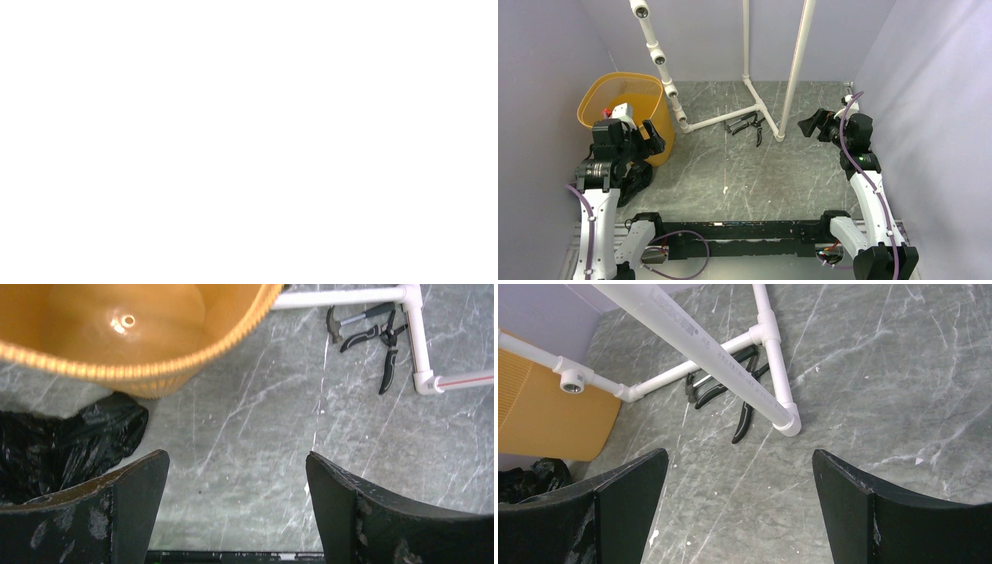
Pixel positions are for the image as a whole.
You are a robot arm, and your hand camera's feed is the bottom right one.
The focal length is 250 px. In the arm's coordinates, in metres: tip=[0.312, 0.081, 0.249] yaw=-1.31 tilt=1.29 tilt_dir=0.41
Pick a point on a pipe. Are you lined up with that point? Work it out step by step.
Pipe: at (690, 336)
Going straight down, the gripper lands at: (828, 494)
Offset right in the image: about -0.033 m
Offset up in the image: about 0.087 m
Image right, in the arm's axes = (cos(yaw), sin(yaw)) = (cos(-1.31), sin(-1.31)) = (0.258, -0.966)
Image up, in the arm's axes = (-sin(yaw), cos(yaw)) = (0.966, 0.258)
Move = offset right * image right + offset up * image up = -0.033 * (0.258, -0.966) + 0.087 * (0.966, 0.258) = (0.076, 0.054) m
Goal = tip + move = (0.312, 0.081) + (0.076, 0.054) = (0.388, 0.135) m
Distance to move = sqrt(0.076^2 + 0.054^2) = 0.093 m
Lined up (within 0.02 m)? 0.093 >= 0.02, so no
